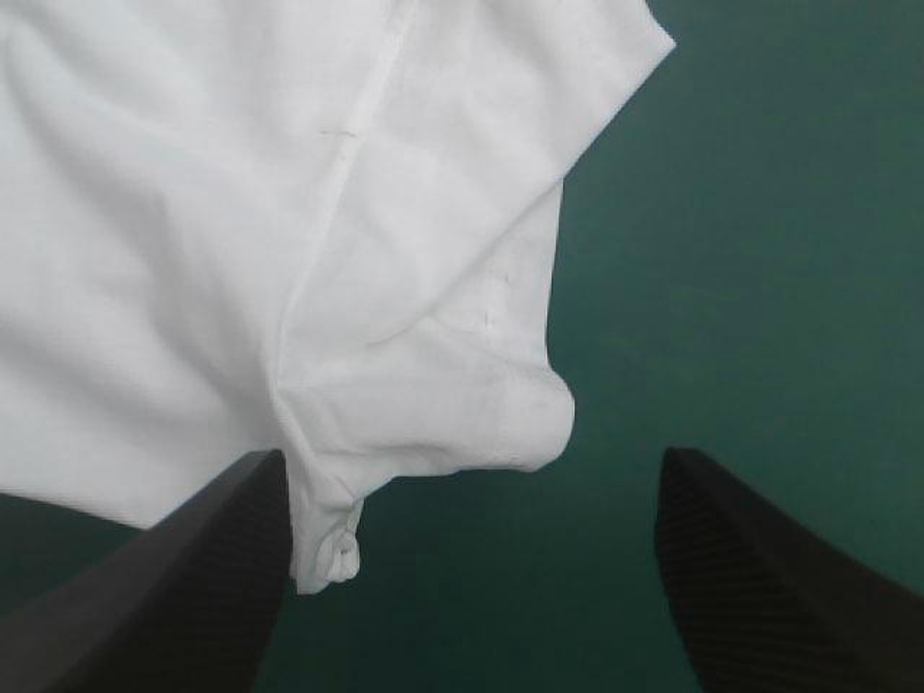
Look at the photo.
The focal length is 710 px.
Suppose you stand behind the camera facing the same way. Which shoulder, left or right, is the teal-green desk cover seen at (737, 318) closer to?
right

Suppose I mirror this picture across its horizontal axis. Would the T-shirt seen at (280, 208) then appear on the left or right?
left

